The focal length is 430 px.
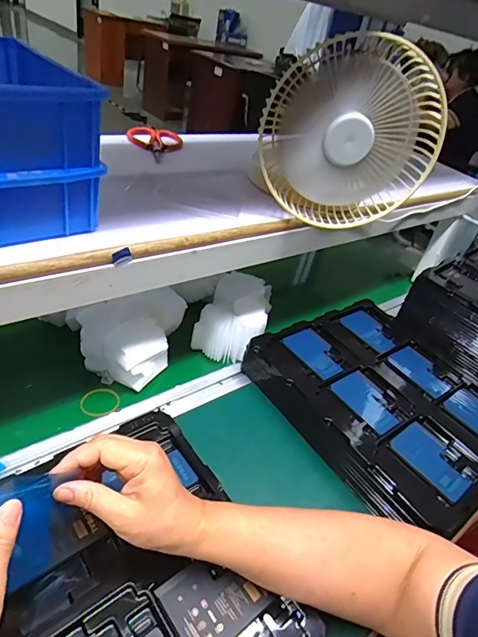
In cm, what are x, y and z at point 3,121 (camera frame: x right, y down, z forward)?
(-16.5, -13.7, 29.9)

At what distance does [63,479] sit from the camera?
33.5 centimetres

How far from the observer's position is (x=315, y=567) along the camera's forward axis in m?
0.356

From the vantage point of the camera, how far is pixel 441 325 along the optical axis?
0.690m

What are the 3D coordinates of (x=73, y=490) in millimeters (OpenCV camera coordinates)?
(-129, 134, 334)

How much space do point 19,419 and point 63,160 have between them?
0.305 metres

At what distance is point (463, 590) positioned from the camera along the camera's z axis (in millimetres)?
314

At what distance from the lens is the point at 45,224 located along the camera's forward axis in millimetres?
368

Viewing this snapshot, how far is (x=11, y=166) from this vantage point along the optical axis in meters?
0.320

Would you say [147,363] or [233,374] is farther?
[233,374]

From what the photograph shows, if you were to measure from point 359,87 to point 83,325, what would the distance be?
1.403 feet

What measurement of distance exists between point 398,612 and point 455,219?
2.316ft

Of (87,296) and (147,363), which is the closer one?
(87,296)

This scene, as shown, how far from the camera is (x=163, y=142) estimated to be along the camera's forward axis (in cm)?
65.1

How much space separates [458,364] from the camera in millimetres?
662

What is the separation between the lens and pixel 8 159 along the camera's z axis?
0.316 metres

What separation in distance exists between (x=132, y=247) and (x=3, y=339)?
0.943 ft

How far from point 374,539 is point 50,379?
0.413 m

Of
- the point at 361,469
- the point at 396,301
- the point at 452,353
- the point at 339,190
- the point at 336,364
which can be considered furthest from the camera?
the point at 396,301

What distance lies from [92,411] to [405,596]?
37.7 centimetres

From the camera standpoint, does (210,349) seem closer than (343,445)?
No

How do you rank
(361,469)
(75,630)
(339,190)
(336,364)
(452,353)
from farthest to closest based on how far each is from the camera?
(452,353), (336,364), (339,190), (361,469), (75,630)

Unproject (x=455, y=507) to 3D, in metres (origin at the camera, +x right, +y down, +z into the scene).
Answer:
(0.233, 0.204, 0.461)
